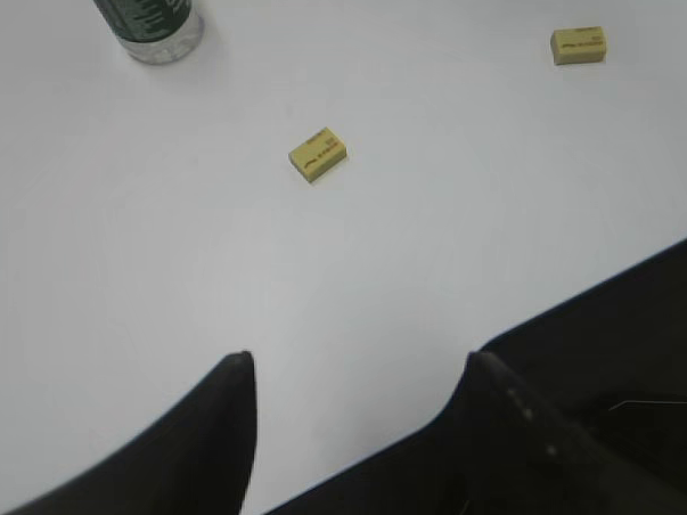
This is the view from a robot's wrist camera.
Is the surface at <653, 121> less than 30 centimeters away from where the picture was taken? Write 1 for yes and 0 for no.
0

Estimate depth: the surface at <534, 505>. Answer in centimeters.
about 7.9 centimeters

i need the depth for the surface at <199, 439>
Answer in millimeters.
about 84 millimeters

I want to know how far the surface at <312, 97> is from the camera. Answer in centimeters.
about 38.3 centimeters

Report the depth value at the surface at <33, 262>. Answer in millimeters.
about 351 millimeters

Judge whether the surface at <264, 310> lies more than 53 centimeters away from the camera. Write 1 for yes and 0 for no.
0

